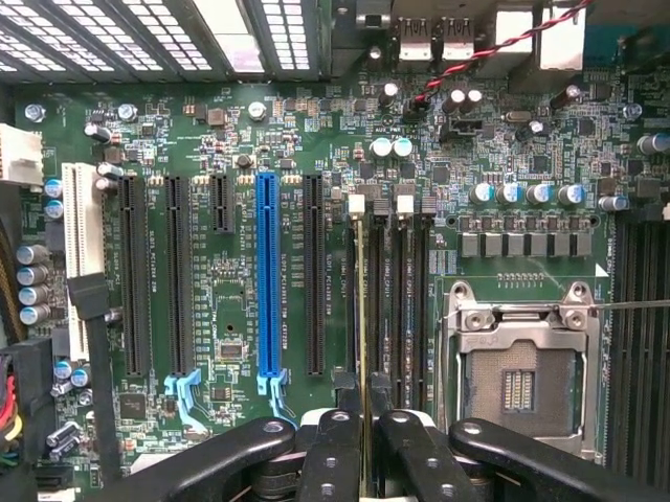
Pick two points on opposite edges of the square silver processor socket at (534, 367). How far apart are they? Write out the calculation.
Actual span ≈ 7.6 cm
Endpoints: (439, 363), (597, 370)
Span in the image = √((597 − 439)² + (370 − 363)²) = 158 px
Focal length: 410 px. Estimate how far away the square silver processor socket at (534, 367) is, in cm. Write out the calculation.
Depth = focal length × actual span / span in the image = 410 × 7.6 / 158 = 19.7 cm
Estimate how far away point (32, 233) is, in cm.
19.0
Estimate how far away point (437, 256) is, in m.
0.19
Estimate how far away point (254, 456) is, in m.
0.09
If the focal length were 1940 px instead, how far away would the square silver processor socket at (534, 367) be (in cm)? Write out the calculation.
Depth = focal length × actual span / span in the image = 1940 × 7.6 / 158 = 93.3 cm
